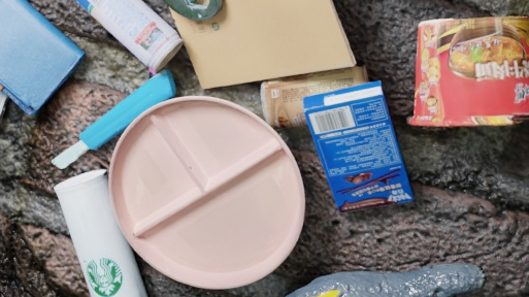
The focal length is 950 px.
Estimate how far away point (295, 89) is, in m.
1.024
